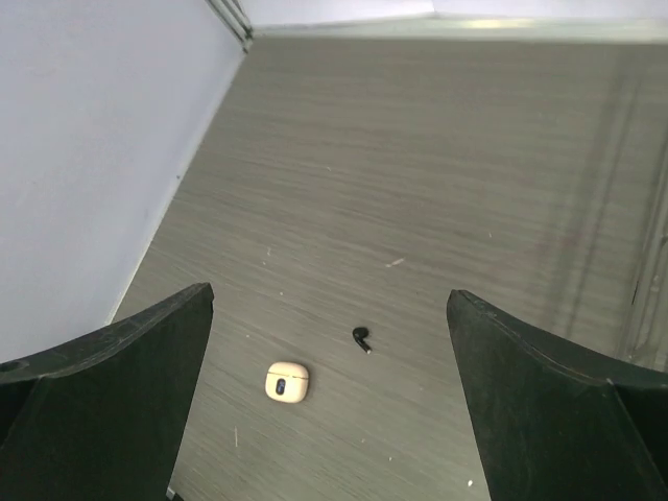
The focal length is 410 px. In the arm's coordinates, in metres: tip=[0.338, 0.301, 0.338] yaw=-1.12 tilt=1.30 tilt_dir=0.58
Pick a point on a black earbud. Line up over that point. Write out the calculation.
Black earbud: pixel (360, 333)
Spot straight below the gripper: (468, 376)
Error right in the image: about -0.115 m
Error up in the image: about 0.052 m
Image right, in the arm's axes = (cos(yaw), sin(yaw)) = (cos(-1.12), sin(-1.12)) = (0.436, -0.900)
Image up, in the arm's axes = (-sin(yaw), cos(yaw)) = (0.900, 0.436)
Move = error right * image right + error up * image up = -0.115 * (0.436, -0.900) + 0.052 * (0.900, 0.436) = (-0.003, 0.126) m
Target = tip + move = (0.338, 0.301) + (-0.003, 0.126) = (0.335, 0.427) m
Distance to move = sqrt((-0.003)^2 + 0.126^2) = 0.126 m
Lined up before moving (within 0.02 m)? 0.126 >= 0.02, so no
